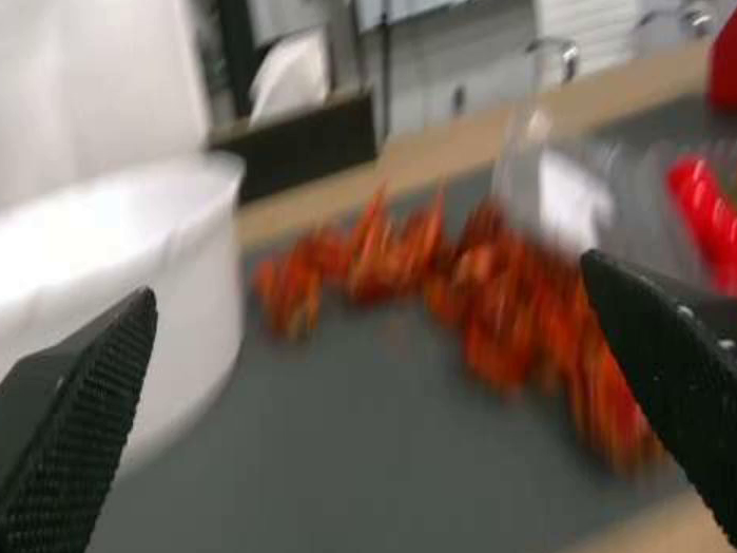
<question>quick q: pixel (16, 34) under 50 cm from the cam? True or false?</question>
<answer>false</answer>
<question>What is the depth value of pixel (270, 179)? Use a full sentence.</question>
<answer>The camera's distance to pixel (270, 179) comes out to 64.8 cm.</answer>
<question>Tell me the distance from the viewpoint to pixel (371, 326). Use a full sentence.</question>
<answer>From the viewpoint of this photo, pixel (371, 326) is 36.5 cm away.</answer>
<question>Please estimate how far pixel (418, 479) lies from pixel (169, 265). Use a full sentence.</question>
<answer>The distance of pixel (418, 479) from pixel (169, 265) is about 15.5 cm.</answer>
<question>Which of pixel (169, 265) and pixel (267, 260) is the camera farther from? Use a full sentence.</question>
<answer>In this photo, of pixel (169, 265) and pixel (267, 260), the more distant one is pixel (267, 260).</answer>
